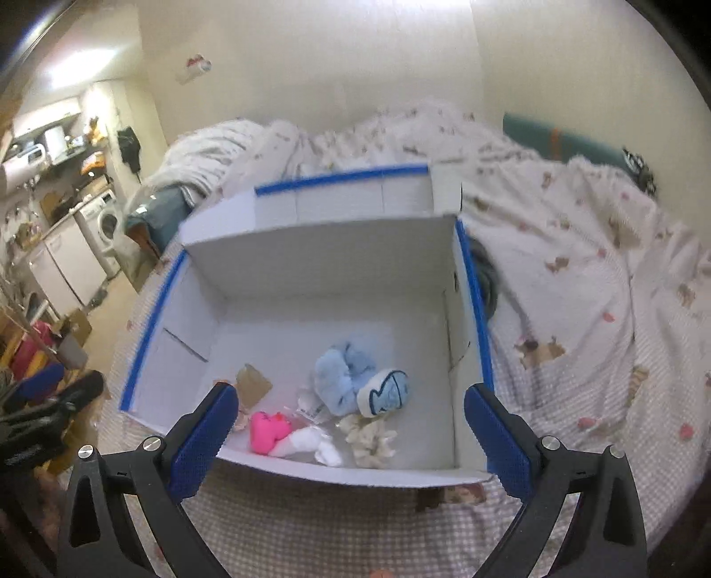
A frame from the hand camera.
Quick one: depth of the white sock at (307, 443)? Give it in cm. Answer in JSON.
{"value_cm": 24}
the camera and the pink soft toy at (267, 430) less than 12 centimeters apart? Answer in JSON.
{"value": false}
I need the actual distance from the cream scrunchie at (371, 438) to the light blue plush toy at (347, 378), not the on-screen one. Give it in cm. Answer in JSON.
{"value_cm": 6}
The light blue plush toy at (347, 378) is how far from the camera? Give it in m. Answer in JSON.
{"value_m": 0.25}
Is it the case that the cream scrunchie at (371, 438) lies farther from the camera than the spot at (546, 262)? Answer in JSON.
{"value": false}
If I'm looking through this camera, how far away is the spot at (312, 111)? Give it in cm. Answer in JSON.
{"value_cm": 132}
